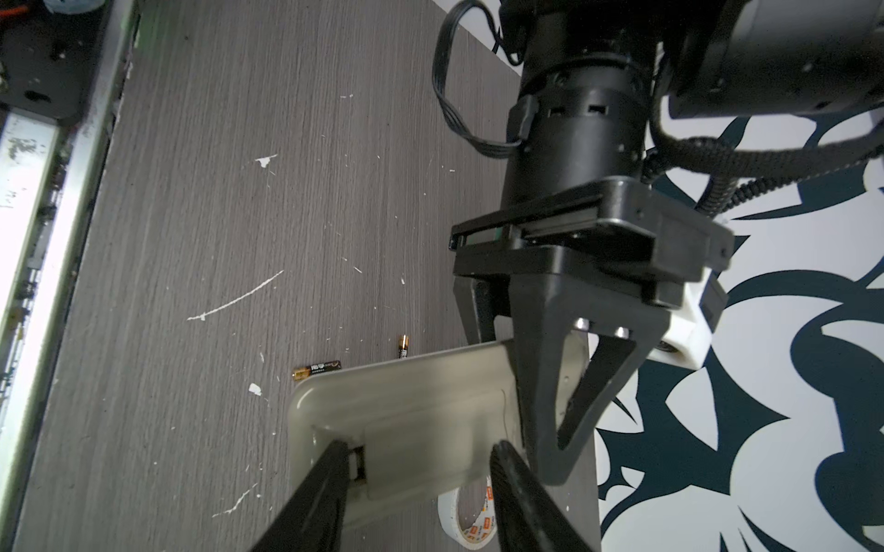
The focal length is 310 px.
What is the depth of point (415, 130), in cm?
41.0
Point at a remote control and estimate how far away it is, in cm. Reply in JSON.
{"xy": [406, 397], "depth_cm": 10.6}
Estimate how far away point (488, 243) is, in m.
0.136
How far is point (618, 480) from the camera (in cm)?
57.3
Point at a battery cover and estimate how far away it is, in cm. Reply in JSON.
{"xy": [420, 420], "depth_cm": 10.6}
